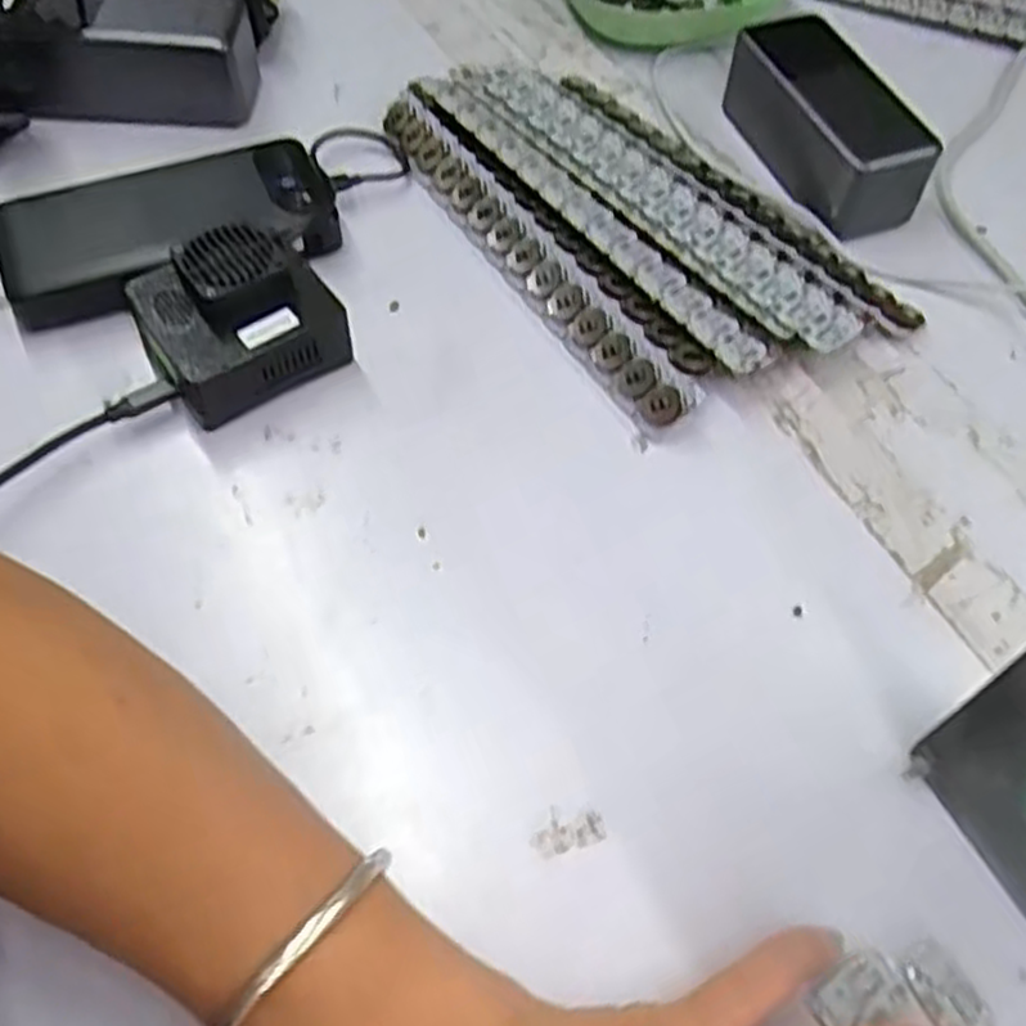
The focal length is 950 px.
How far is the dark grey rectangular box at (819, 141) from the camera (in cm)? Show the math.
Endpoints: (738, 34), (911, 216)
Actual size ≈ 13.8 cm
Apparent size = sqrt((911 - 738)^2 + (216 - 34)^2) = 251 px
Depth = focal length * actual size / apparent size = 950 * 13.8 / 251 = 52.2 cm
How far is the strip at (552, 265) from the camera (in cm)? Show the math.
Endpoints: (396, 98), (683, 414)
Actual size ≈ 21.4 cm
Apparent size = sqrt((683 - 396)^2 + (414 - 98)^2) = 427 px
Depth = focal length * actual size / apparent size = 950 * 21.4 / 427 = 47.6 cm
